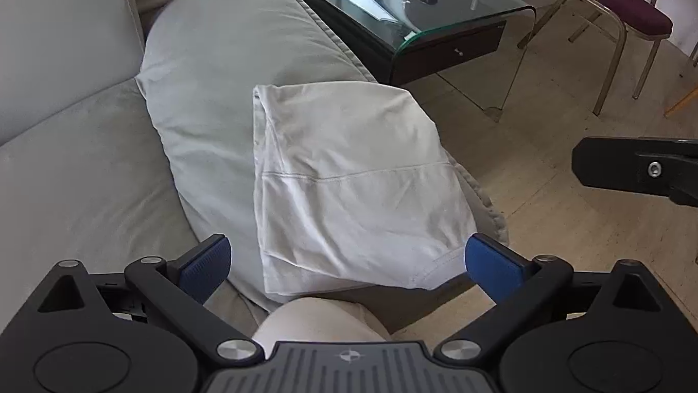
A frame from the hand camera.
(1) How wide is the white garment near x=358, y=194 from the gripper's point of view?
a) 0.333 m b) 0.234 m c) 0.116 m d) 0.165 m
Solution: b
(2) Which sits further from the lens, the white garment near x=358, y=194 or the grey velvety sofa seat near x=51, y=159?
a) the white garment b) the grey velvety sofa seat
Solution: b
